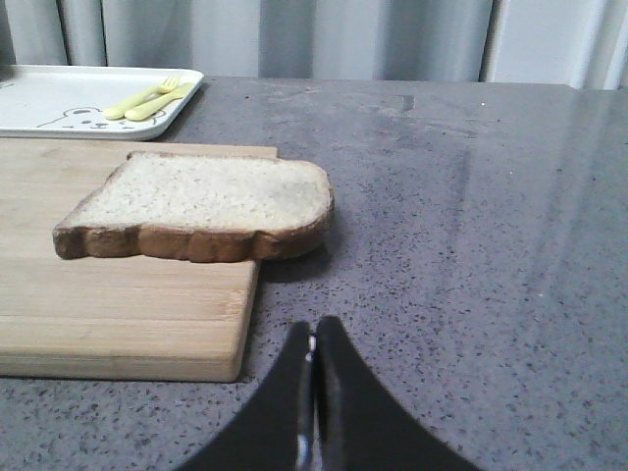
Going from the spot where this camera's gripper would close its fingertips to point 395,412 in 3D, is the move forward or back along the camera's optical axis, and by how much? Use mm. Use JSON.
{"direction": "back", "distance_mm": 41}

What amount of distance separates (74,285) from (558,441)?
218mm

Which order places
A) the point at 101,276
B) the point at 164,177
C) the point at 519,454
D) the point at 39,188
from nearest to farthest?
1. the point at 519,454
2. the point at 101,276
3. the point at 164,177
4. the point at 39,188

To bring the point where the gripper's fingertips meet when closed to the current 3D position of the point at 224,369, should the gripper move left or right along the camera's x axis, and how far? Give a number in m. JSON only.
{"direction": "left", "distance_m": 0.038}

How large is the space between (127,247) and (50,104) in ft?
1.257

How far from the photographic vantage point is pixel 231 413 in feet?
0.621

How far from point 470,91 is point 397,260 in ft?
1.515

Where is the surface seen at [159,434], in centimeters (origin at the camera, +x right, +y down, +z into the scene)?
(-5.6, 7.8, 18.0)

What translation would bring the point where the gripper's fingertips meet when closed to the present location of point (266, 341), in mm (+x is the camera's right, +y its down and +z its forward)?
(-24, 23, 108)

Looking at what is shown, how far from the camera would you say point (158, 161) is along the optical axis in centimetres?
32.5

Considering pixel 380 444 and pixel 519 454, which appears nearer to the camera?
pixel 380 444

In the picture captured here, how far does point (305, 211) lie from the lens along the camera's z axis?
0.269 metres

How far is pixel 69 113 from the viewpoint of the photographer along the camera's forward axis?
1.714ft

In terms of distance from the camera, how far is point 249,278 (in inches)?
9.51

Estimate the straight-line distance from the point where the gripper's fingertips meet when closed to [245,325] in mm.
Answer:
108

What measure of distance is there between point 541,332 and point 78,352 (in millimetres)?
208

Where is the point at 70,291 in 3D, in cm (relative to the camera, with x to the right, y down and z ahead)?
(-11.2, 3.2, 22.7)

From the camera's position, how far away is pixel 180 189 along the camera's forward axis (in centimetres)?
28.8

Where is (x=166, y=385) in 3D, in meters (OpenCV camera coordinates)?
(-0.060, 0.066, 0.201)

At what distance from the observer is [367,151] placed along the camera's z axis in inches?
17.80

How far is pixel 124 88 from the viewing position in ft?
2.014

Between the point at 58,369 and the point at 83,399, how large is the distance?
0.017 metres

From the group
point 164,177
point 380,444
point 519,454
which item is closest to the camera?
point 380,444

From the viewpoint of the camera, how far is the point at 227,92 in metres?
0.635

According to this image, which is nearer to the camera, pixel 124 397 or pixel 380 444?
pixel 380 444

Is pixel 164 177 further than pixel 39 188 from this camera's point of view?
No

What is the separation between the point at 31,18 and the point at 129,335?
655mm
